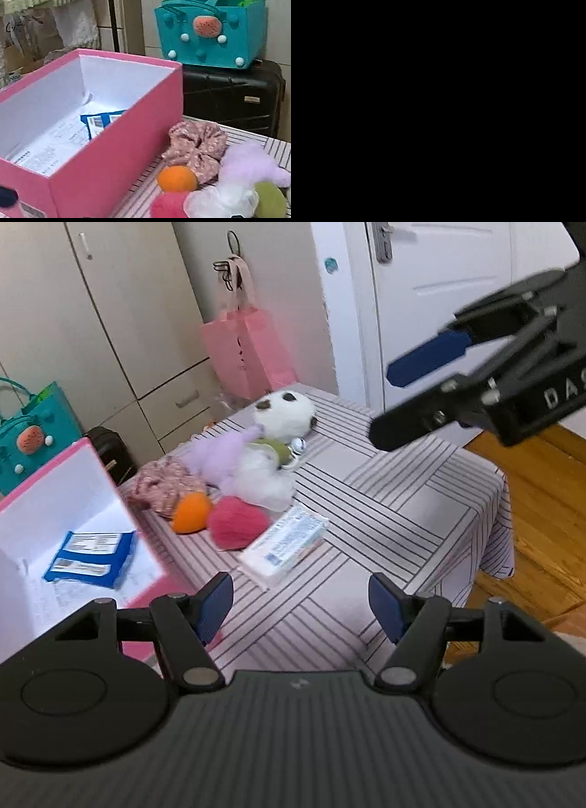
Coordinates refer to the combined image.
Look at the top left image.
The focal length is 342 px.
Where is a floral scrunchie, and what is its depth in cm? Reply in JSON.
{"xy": [198, 147], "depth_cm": 46.3}
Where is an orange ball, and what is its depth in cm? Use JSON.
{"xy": [177, 179], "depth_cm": 40.0}
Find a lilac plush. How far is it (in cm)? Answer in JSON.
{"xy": [250, 163], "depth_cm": 40.3}
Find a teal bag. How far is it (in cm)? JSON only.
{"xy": [211, 33], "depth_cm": 94.9}
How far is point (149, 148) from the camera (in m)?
0.455
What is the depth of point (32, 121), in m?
0.510
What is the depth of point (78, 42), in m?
1.467
